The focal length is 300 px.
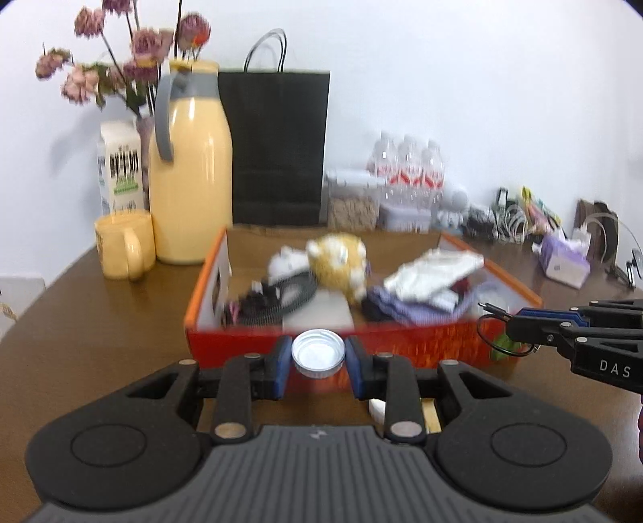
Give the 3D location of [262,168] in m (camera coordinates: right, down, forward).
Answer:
(-0.107, -0.190, 0.538)

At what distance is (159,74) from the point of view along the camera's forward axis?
1.235ft

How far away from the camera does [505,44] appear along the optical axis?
22.10 inches

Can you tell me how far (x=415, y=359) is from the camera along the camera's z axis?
8.85 inches

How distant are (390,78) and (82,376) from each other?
0.779 metres

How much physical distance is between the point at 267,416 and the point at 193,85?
1.409 ft

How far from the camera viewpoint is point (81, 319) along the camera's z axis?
27.3 cm

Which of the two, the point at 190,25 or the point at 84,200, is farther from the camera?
the point at 84,200

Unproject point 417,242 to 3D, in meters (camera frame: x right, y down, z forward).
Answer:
(0.149, -0.041, 0.437)

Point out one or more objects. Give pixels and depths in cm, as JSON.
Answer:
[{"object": "metal lid", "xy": [318, 353], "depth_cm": 14.4}]

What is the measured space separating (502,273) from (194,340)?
33.0cm

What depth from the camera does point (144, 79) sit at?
0.361m

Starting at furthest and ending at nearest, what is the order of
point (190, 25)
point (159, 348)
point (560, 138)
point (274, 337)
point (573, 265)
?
point (560, 138) → point (573, 265) → point (190, 25) → point (159, 348) → point (274, 337)

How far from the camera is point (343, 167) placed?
2.208 ft

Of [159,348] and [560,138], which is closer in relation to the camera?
[159,348]

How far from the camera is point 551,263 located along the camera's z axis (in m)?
0.488

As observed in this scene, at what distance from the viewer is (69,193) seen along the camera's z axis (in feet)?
1.811

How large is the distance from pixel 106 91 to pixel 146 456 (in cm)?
58.8
